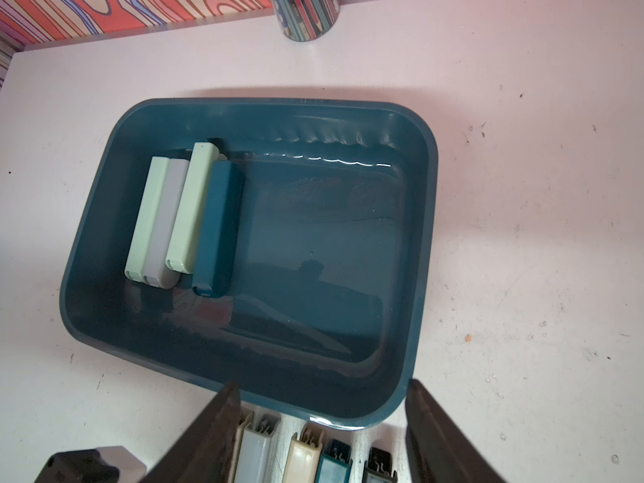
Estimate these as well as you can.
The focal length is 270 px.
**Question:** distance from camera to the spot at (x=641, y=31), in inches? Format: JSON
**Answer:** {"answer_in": 10.5}

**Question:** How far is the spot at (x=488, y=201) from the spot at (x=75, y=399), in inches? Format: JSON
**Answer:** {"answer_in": 20.3}

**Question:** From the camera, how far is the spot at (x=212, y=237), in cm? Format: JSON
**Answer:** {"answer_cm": 29.2}

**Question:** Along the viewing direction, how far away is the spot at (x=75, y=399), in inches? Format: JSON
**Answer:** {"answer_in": 13.1}

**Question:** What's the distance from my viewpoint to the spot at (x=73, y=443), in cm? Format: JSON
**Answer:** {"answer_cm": 32.1}

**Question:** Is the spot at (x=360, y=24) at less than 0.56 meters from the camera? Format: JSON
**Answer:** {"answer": true}

